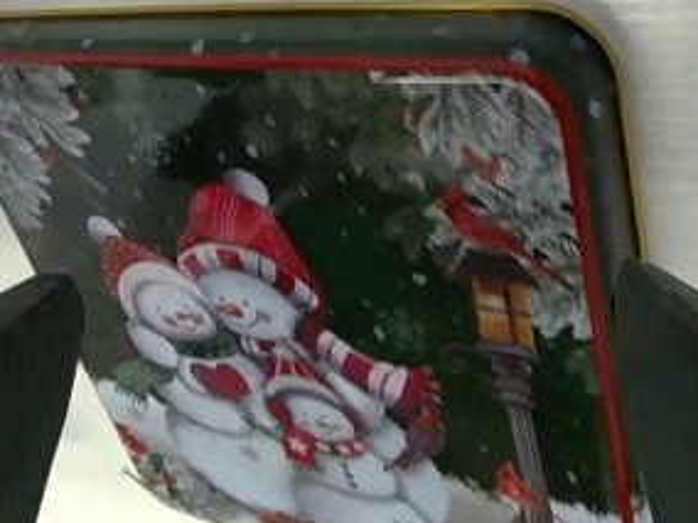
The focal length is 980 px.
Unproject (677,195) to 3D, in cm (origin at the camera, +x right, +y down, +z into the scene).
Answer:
(5.6, -1.1, 16.5)

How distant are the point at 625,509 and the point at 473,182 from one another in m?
0.082

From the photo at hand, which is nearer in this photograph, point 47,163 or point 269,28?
point 269,28

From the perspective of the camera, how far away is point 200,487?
0.976 feet

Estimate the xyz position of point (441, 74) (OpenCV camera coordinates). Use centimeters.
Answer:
(1.5, -3.1, 15.7)

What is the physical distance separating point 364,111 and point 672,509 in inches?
3.27

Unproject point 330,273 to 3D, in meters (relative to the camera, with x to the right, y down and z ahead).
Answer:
(-0.004, 0.002, 0.203)

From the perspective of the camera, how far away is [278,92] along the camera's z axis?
0.178m

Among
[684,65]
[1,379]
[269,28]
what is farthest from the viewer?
[269,28]

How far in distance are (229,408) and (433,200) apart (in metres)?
0.107

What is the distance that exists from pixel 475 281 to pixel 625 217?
3.1 centimetres

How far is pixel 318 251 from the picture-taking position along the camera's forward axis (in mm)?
200

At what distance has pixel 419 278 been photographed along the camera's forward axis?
190 mm

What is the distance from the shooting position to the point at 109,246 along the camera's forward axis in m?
0.240

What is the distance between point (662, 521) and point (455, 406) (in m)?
0.081

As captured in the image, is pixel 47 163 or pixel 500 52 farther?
pixel 47 163

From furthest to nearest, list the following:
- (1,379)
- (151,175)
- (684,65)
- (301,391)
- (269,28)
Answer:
(301,391) → (151,175) → (269,28) → (684,65) → (1,379)

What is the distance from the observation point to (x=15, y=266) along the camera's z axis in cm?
30.5

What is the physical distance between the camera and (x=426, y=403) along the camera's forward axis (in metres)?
0.214

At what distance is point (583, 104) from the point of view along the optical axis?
0.152 meters

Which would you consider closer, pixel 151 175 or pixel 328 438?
pixel 151 175

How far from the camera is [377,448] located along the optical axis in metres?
0.235

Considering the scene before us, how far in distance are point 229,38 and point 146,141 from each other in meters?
0.036
